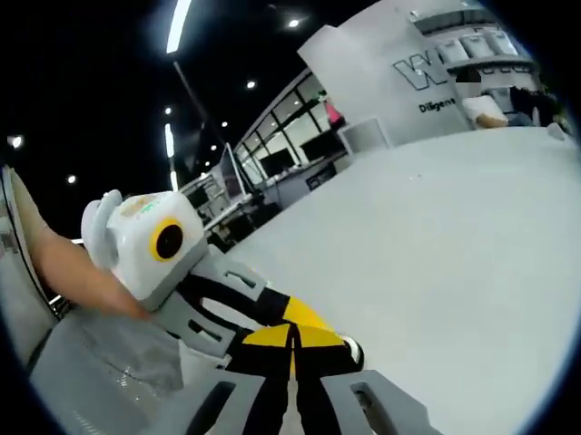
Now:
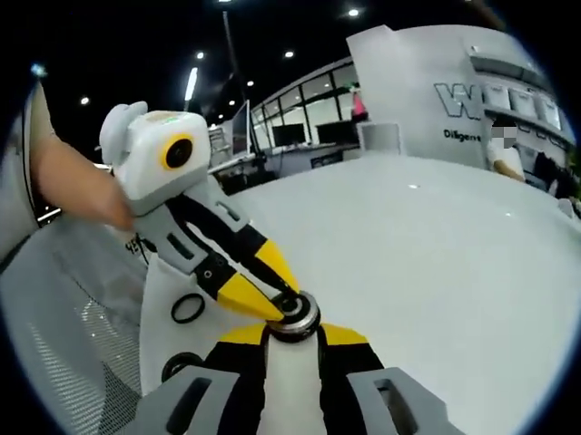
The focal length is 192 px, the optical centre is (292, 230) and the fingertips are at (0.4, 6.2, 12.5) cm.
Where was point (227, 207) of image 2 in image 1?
[238, 274]
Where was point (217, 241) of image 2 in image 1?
[239, 310]
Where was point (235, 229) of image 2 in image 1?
[254, 297]
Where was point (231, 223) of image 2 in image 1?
[248, 291]
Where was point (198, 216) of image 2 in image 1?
[212, 290]
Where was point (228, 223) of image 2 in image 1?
[244, 292]
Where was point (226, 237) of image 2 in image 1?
[247, 307]
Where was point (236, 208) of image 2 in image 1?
[248, 274]
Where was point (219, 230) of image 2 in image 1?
[238, 300]
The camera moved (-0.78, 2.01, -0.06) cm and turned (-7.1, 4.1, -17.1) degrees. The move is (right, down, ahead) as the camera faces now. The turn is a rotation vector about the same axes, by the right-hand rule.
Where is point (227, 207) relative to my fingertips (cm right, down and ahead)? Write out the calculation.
Same point in image 1: (238, 274)
Lens distortion: too large to triangulate
Estimated depth ≈ 14.7 cm
Right of the camera ≈ -5.2 cm
Down from the camera ≈ -1.9 cm
From the fingertips = (right, down, depth) - fingertips = (-5.2, -1.9, 14.7) - (0.4, 6.2, 12.5) = (-5.6, -8.1, 2.2) cm
Between the fingers? no
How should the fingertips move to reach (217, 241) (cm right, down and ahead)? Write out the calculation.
Same point in image 1: (239, 310)
Lens distortion: too large to triangulate
Estimated depth ≈ 15.5 cm
Right of the camera ≈ -6.4 cm
Down from the camera ≈ 0.9 cm
From the fingertips = (right, down, depth) - fingertips = (-6.4, 0.9, 15.5) - (0.4, 6.2, 12.5) = (-6.8, -5.3, 3.0) cm
Between the fingers? no
